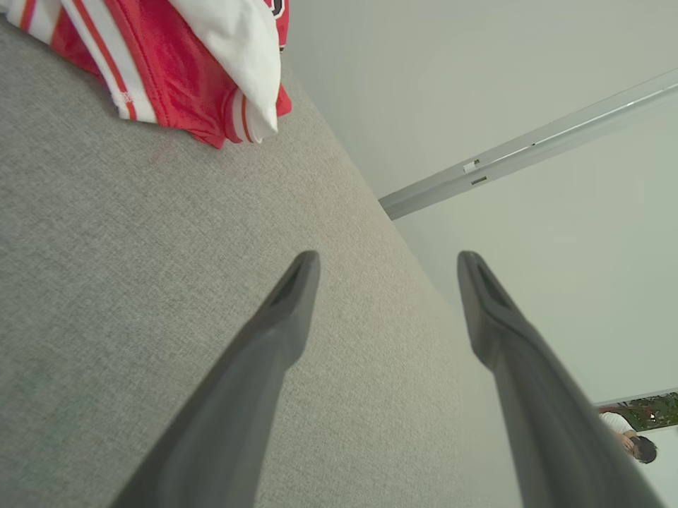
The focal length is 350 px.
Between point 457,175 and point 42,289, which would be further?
point 457,175

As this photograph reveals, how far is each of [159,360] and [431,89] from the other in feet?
2.156

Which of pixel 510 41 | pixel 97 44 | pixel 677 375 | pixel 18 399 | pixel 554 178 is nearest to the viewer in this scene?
pixel 18 399

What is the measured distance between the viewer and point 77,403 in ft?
0.480

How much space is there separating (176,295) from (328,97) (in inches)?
24.23

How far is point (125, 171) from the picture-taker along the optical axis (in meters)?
0.185

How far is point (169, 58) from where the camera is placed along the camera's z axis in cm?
18.8

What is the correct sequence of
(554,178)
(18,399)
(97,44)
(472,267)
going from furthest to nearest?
(554,178)
(97,44)
(18,399)
(472,267)

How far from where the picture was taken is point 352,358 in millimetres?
297

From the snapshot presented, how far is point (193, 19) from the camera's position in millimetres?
178

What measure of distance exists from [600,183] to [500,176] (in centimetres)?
21.7

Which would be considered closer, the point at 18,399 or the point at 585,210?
the point at 18,399

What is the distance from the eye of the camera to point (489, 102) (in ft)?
2.099

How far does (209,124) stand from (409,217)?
679 mm

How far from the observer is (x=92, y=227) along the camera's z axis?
166 millimetres

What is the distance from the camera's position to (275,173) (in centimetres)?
28.7

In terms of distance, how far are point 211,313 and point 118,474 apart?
0.081m

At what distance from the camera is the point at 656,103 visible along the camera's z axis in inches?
22.34

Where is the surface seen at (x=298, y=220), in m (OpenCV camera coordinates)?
(-0.033, -0.028, 0.292)

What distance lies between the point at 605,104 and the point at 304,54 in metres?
0.585

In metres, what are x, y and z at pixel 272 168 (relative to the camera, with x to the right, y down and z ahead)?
(-0.054, -0.071, 0.288)

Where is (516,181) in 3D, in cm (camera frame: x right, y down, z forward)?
(39.8, -16.2, 73.3)

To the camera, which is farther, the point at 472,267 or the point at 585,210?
the point at 585,210
